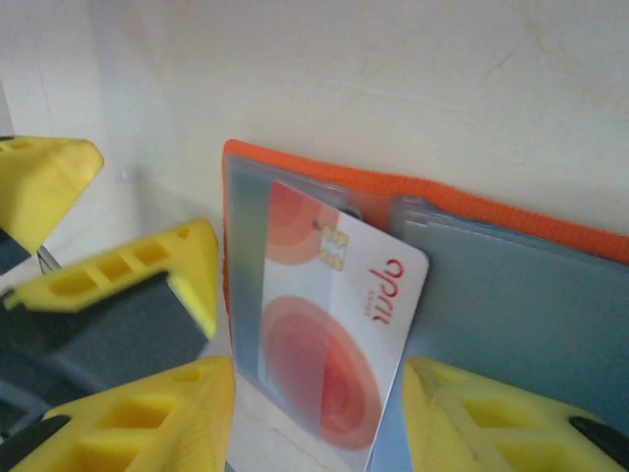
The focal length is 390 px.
How far does the camera sit from the pale credit card at pixel (334, 325)? Tell me briefly. Answer: 4.8 inches from the camera.
Measure how far the spot at pixel (536, 216) and the pale credit card at pixel (334, 325) are from each other. Tell me briefly. Answer: They're about 2.6 inches apart.
How far into the scene is the spot at pixel (396, 268), counting from the camera? Tell me briefly. Answer: The camera is 3.9 inches from the spot at pixel (396, 268).
